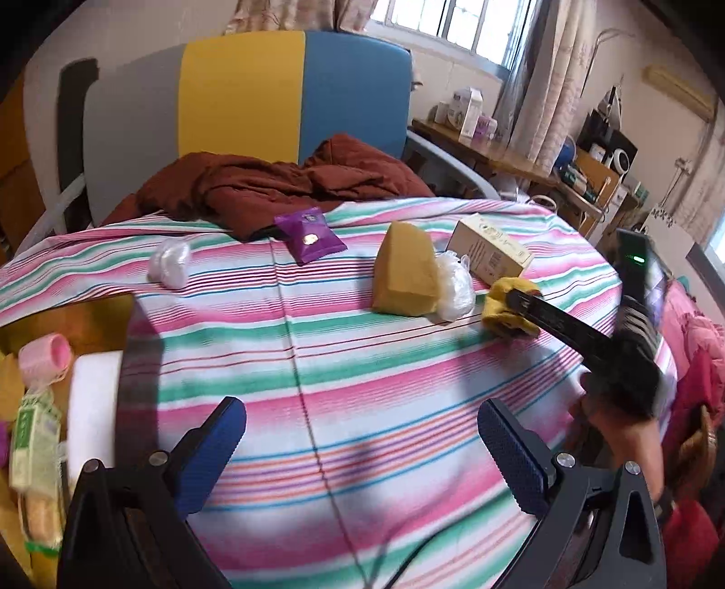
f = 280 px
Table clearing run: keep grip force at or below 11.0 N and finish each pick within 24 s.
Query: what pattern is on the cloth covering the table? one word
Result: Striped
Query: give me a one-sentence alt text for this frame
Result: A gripper's view of a covered table holding a few small packages, with a hand-held gripper reaching in from the right and a chair behind.
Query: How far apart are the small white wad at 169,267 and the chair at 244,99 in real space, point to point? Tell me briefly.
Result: 70.3cm
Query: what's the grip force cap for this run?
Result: Grip force is capped at 11.0 N.
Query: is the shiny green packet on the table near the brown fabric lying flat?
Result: The shiny packet near the brown fabric is purple, not green.
